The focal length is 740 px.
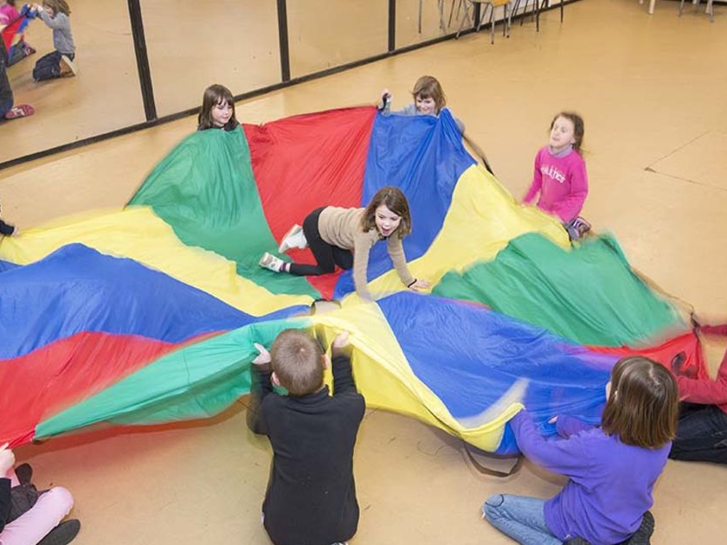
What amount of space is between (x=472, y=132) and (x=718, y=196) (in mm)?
1607

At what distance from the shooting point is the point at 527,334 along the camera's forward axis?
250cm

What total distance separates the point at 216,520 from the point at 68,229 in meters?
1.41

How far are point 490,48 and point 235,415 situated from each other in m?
5.42

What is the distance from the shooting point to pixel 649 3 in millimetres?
8527

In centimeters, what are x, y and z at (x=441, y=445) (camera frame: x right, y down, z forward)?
(27, 60, 260)

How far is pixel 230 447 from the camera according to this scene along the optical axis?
256 cm

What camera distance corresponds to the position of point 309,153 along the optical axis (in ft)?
11.7

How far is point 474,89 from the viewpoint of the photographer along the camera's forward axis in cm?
599

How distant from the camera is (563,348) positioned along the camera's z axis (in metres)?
2.46

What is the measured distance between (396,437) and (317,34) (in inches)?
210

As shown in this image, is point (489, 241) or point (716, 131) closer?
point (489, 241)

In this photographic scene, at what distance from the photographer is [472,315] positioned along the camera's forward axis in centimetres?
257

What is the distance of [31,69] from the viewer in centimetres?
538

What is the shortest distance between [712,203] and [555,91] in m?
2.06

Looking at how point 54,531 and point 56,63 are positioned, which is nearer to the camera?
point 54,531

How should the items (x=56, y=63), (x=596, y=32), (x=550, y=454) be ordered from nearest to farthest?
(x=550, y=454), (x=56, y=63), (x=596, y=32)

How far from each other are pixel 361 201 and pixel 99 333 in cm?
154

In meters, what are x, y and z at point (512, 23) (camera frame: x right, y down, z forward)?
(1.57, -2.63, 7.94)

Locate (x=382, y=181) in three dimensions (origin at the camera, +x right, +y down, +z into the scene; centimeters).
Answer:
(9, -43, 352)

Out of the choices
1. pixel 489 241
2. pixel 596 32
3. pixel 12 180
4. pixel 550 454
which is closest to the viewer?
pixel 550 454

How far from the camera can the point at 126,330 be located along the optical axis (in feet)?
8.03

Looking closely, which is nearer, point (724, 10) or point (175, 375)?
point (175, 375)
